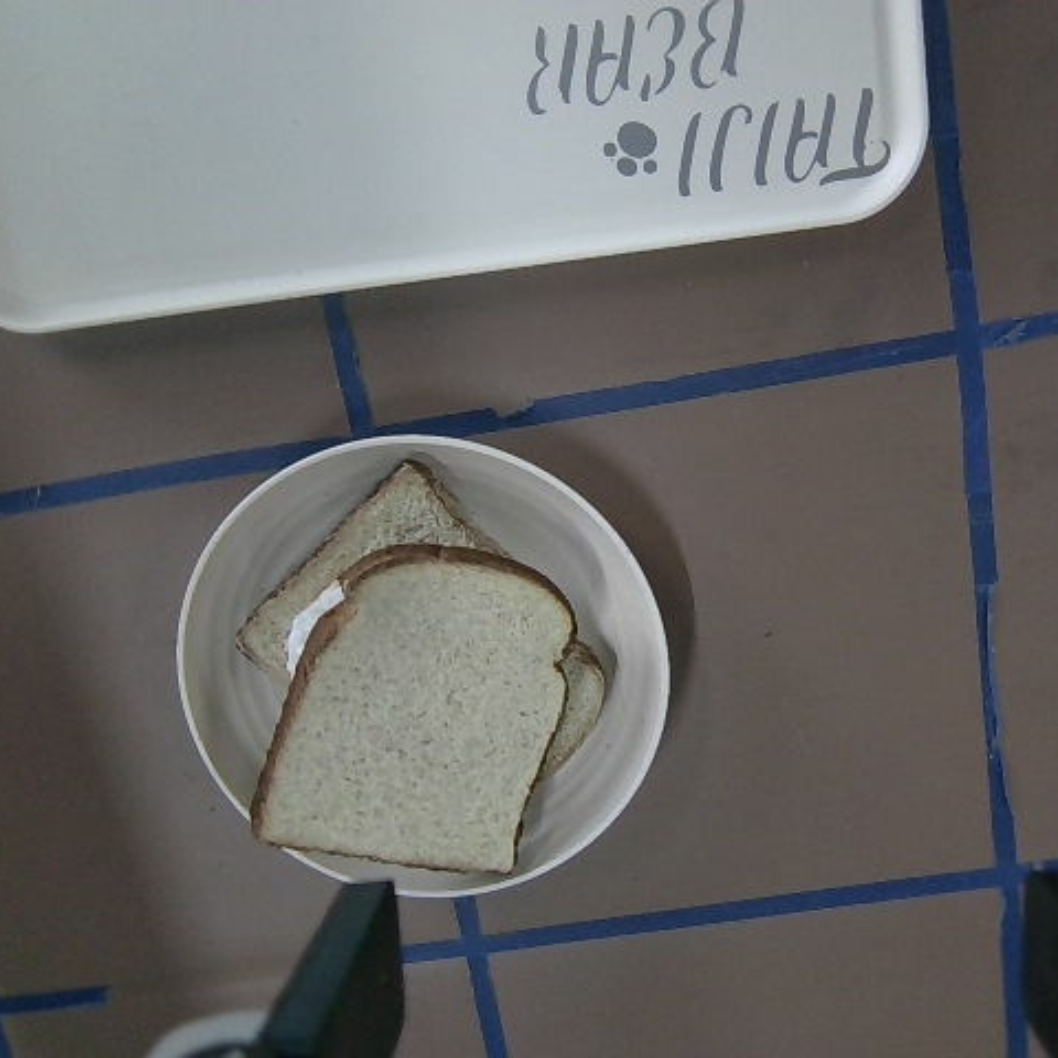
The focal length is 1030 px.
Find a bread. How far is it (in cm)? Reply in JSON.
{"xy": [426, 699], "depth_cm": 39.9}
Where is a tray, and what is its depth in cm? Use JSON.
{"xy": [131, 159], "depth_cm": 39.2}
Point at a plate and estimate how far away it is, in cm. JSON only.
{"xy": [527, 508], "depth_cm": 41.4}
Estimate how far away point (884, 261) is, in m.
0.40
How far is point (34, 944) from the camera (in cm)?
47.6
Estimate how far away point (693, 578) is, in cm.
43.1
